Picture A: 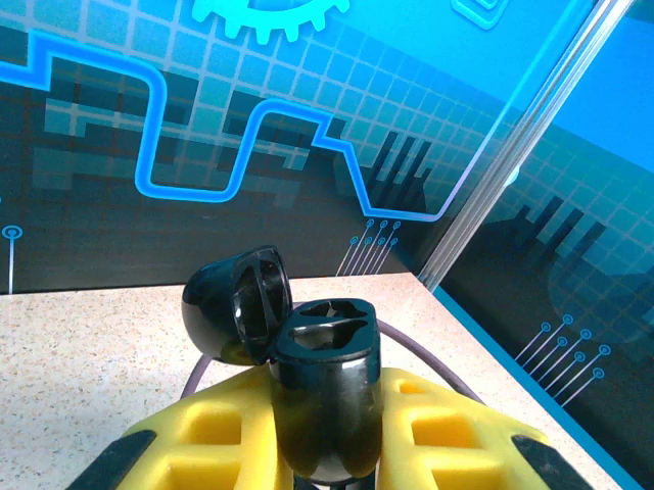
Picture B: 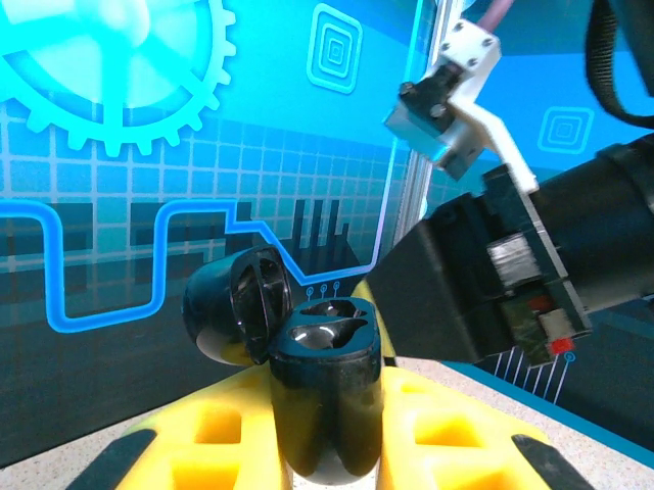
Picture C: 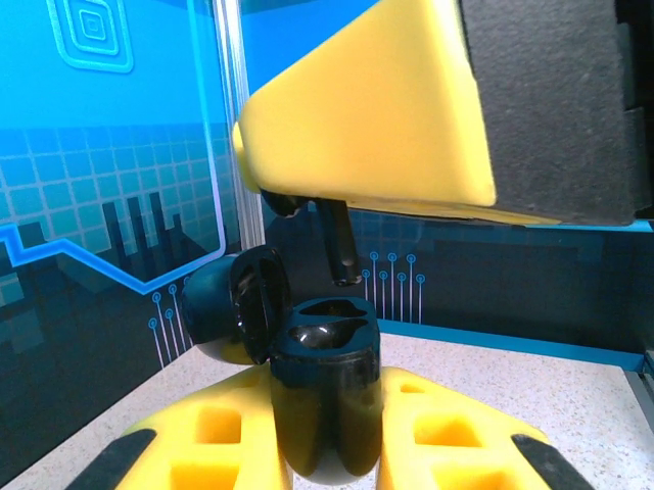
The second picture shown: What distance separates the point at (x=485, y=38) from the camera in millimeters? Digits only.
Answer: 158
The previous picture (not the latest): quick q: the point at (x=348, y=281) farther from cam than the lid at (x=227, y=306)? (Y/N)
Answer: Y.
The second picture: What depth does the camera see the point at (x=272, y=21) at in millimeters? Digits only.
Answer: 536
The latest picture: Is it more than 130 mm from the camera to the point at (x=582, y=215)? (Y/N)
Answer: N.
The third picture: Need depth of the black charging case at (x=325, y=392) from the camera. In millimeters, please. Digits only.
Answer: 63
